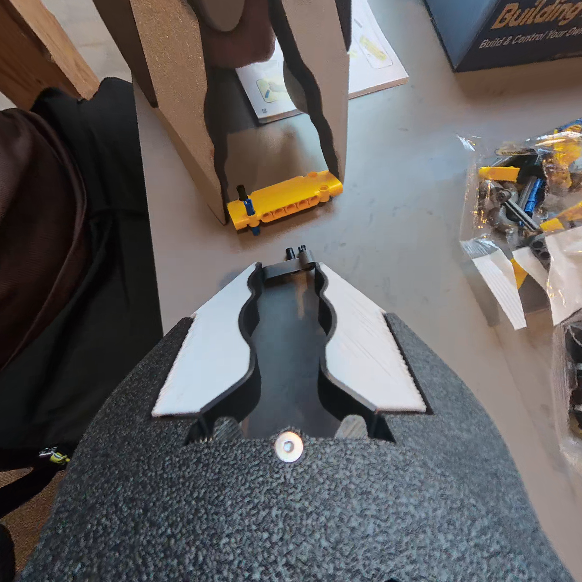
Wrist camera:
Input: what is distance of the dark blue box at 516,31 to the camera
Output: 17.5cm
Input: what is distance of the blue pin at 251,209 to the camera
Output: 14.2cm
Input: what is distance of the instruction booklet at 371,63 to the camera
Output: 19.5cm
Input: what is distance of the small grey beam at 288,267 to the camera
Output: 14.7cm
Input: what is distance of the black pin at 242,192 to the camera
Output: 15.2cm
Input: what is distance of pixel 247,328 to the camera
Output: 10.0cm
